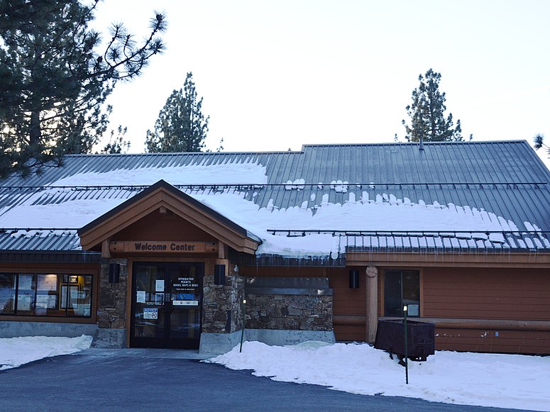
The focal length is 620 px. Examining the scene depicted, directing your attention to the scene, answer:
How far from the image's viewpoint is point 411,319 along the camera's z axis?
52.3ft

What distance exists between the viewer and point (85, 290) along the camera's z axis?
57.8 ft

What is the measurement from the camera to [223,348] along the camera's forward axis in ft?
48.1

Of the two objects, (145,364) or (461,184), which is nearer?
(145,364)

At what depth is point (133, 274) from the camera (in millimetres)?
15860

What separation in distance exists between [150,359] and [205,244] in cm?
297

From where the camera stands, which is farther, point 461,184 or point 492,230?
point 461,184

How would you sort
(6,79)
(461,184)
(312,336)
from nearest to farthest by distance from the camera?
1. (6,79)
2. (312,336)
3. (461,184)

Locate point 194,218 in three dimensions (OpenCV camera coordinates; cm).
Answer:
(-194, 31, 1485)

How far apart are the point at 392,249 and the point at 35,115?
18.1 m

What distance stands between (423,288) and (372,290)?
144cm

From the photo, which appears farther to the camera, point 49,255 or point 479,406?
point 49,255

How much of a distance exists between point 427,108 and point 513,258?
28784 mm

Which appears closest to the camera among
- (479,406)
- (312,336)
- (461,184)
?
(479,406)

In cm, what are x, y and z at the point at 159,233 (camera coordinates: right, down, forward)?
(-293, 70, 1569)

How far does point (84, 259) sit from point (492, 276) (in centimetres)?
1077

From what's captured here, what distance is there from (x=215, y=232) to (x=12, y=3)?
6.50m

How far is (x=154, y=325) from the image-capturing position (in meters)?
15.8

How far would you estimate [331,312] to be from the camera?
52.7 feet

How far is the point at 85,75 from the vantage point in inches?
482

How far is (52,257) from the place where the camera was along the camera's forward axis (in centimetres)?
1676

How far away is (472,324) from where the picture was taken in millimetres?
16054

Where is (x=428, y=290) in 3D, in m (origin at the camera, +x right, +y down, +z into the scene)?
(4.03, 2.22, 16.45)
